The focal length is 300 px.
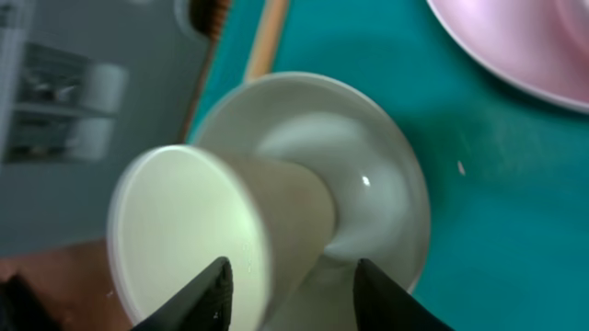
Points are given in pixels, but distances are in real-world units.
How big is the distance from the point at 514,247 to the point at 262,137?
0.450 feet

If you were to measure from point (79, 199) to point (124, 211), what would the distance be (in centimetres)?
9.8

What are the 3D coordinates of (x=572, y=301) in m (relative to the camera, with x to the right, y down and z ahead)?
(0.120, 0.059, 0.127)

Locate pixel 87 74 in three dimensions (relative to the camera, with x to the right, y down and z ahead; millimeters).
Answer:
(-110, -49, 160)

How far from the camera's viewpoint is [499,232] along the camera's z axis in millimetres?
138

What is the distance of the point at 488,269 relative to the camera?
0.140 m

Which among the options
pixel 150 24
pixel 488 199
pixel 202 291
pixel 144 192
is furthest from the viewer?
pixel 150 24

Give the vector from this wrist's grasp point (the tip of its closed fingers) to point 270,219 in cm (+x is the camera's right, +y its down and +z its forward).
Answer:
(-0.6, -1.8, -0.6)

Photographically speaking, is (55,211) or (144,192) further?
(55,211)

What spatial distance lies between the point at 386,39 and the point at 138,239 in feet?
0.496

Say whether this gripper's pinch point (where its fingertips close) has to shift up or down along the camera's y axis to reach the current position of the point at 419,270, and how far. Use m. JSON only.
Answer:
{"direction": "down", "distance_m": 0.020}

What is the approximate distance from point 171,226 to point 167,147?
2.8 cm

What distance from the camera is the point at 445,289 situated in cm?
14.8

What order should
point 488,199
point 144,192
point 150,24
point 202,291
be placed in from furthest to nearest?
point 150,24, point 488,199, point 144,192, point 202,291

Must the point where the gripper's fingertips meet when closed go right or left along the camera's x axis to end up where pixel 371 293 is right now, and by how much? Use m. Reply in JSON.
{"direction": "right", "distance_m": 0.020}

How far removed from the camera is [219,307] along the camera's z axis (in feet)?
0.264

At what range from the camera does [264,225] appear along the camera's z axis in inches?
3.37

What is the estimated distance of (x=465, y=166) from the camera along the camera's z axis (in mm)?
143

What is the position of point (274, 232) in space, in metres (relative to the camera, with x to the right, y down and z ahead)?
(-0.005, 0.020, 0.089)

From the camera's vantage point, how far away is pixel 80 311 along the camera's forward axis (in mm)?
284

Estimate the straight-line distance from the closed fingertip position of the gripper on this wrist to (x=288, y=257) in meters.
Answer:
0.005

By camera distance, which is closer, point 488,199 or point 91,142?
point 488,199

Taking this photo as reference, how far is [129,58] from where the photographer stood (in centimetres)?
17.3

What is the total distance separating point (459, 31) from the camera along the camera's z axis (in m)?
0.126

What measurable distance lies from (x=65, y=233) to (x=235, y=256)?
163mm

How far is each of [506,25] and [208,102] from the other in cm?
16.3
